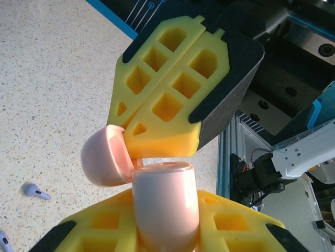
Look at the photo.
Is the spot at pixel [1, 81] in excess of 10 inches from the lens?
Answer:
yes
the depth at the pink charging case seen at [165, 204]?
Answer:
about 2.2 inches
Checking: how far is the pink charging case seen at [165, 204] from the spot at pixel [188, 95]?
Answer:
about 1.9 inches
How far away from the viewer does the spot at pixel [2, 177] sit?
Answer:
about 10.4 inches
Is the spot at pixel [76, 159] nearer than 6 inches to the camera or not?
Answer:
no
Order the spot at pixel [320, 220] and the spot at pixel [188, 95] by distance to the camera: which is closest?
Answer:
the spot at pixel [188, 95]
